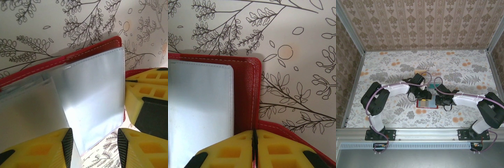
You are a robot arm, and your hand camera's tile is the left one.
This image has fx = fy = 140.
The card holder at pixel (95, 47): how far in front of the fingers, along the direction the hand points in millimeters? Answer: 43 mm
